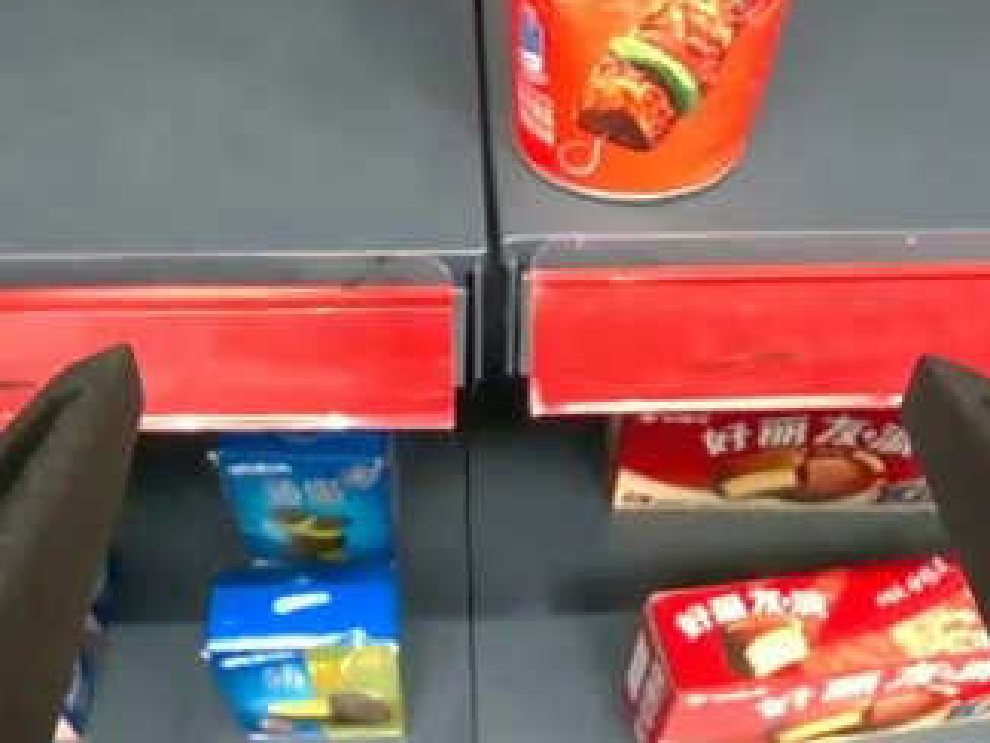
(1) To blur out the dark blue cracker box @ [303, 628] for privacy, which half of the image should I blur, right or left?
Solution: left
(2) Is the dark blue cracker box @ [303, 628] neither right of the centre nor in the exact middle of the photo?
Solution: yes
